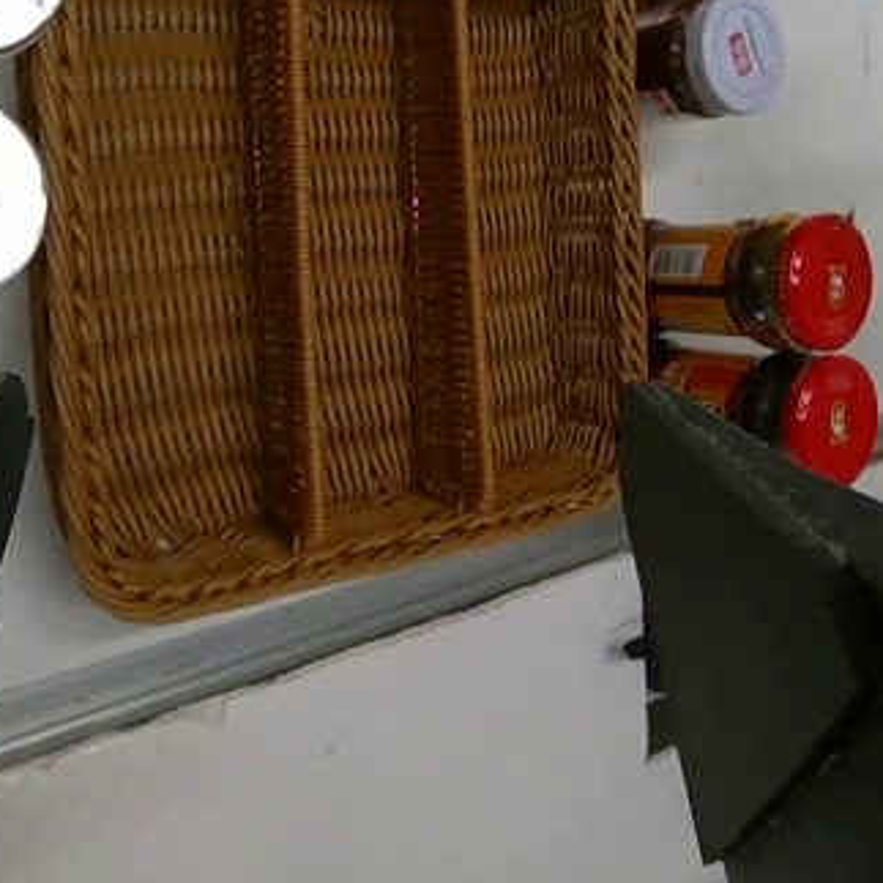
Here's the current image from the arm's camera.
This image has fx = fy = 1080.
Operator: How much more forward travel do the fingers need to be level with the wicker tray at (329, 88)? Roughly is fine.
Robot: 31cm.
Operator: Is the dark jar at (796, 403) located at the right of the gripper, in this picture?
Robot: Yep.
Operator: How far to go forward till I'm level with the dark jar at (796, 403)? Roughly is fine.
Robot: 19cm.
